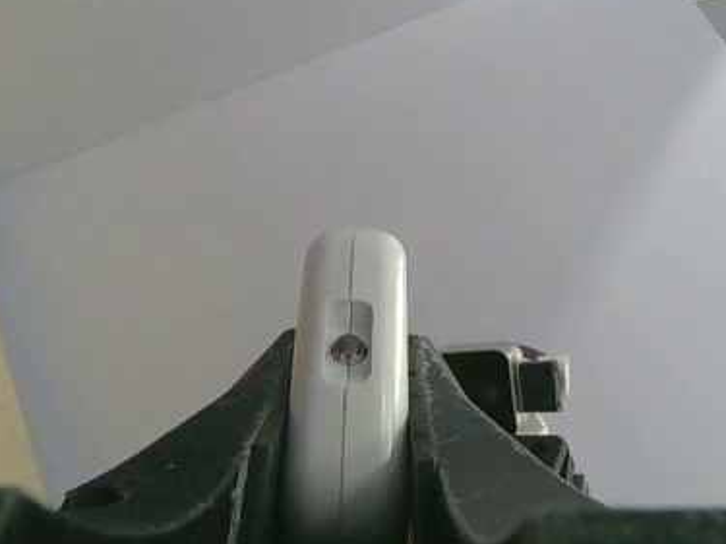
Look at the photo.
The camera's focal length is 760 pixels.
camera proximity the point at (620, 24) vs the point at (455, 477) = point at (455, 477)
camera-to-point at (635, 53) distance (centimetres) = 92.5
lens-to-point at (645, 99) distance (centimetres) = 90.6
